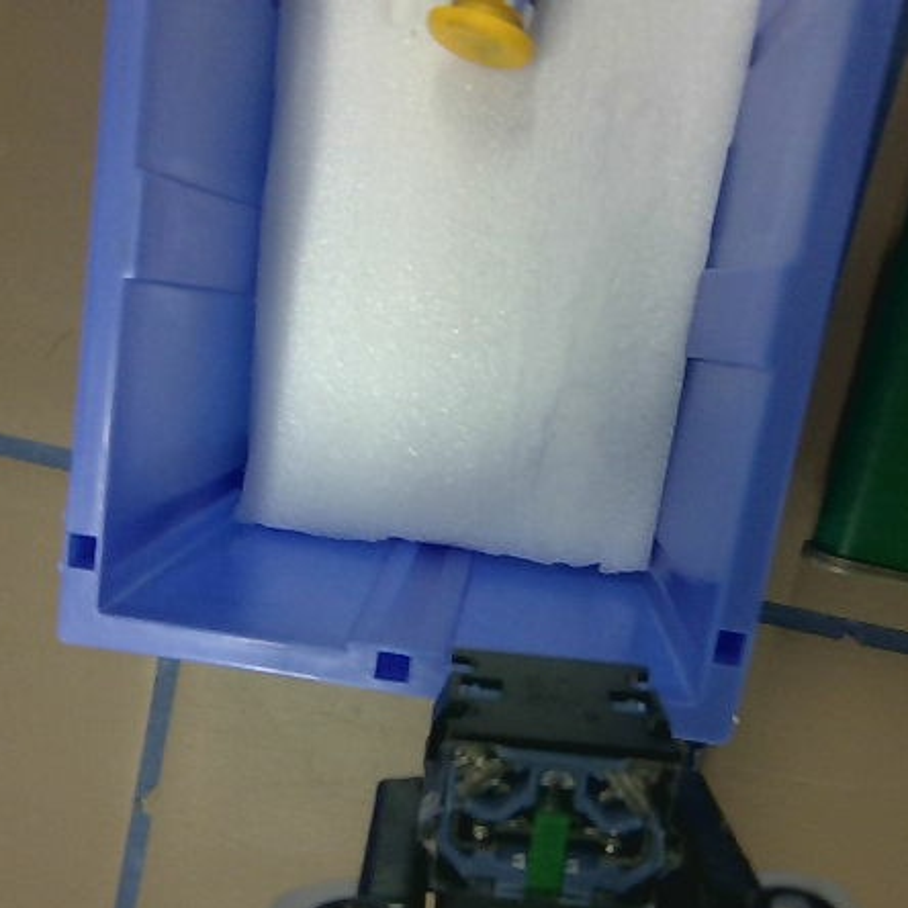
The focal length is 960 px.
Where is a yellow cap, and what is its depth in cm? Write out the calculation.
Pixel: (483, 31)
Opposite edges: (432, 34), (526, 34)
Apparent size = 526 - 432 = 94 px
True size ≈ 3.4 cm
Depth = focal length × true size / apparent size = 960 × 3.4 / 94 = 34.7 cm
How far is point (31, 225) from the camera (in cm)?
40.0
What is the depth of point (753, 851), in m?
0.449
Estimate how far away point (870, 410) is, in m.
0.332
